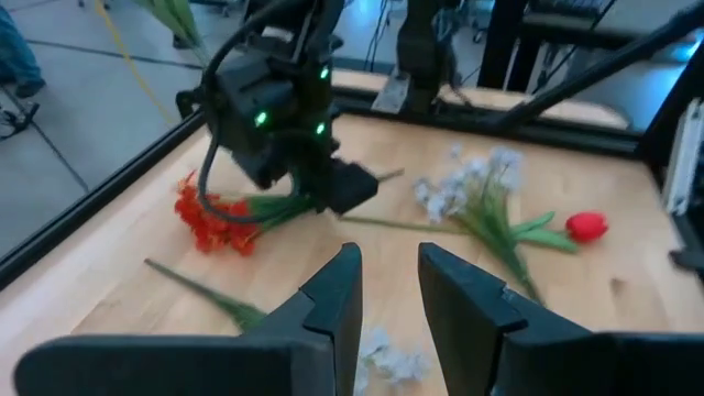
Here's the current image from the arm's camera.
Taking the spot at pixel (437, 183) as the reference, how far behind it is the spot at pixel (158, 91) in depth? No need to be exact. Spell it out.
Two hundred seven centimetres.
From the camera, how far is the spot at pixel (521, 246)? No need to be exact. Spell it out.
Forty-three centimetres.
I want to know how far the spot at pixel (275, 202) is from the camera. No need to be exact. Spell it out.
Forty-six centimetres.
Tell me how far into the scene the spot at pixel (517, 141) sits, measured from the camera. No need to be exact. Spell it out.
Fifty-nine centimetres.
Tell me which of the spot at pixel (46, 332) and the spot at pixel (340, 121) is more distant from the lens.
The spot at pixel (340, 121).
